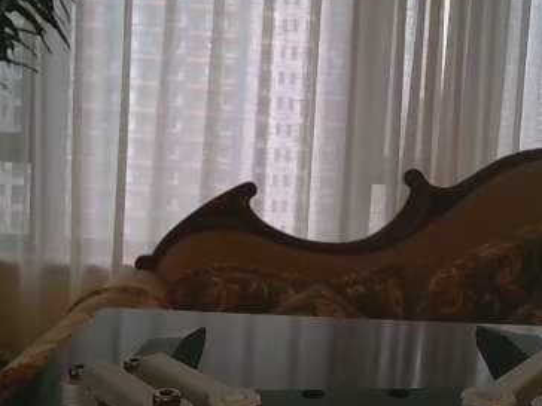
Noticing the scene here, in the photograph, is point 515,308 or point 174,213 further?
point 174,213

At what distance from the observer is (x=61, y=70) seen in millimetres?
2475

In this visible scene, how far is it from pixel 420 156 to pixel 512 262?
920 mm

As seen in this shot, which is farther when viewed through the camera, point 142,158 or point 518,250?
point 142,158

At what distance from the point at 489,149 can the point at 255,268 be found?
1.35m

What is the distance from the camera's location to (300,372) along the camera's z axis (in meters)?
0.52

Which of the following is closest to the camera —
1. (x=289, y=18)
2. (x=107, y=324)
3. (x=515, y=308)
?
(x=107, y=324)

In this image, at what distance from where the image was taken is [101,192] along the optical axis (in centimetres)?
250.0

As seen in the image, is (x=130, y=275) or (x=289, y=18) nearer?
(x=130, y=275)

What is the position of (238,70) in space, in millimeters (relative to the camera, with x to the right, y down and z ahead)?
(-132, -556, 2479)

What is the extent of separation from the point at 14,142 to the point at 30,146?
0.07 meters

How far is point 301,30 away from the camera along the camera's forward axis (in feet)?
8.12

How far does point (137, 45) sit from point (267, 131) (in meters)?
0.64

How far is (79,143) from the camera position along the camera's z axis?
2485 millimetres

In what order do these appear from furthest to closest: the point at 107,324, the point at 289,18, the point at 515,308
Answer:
the point at 289,18 > the point at 515,308 > the point at 107,324

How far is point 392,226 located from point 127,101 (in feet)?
4.02

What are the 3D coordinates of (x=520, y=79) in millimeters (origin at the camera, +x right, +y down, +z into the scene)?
(1112, -552, 2543)

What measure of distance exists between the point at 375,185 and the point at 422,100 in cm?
42.3

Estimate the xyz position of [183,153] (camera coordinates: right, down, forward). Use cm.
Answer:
(-36.2, -20.6, 249.8)

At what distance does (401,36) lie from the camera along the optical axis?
98.07 inches

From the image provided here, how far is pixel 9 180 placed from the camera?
2.53m

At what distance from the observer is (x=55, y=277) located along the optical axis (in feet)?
8.31

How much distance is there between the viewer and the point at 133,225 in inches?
98.95
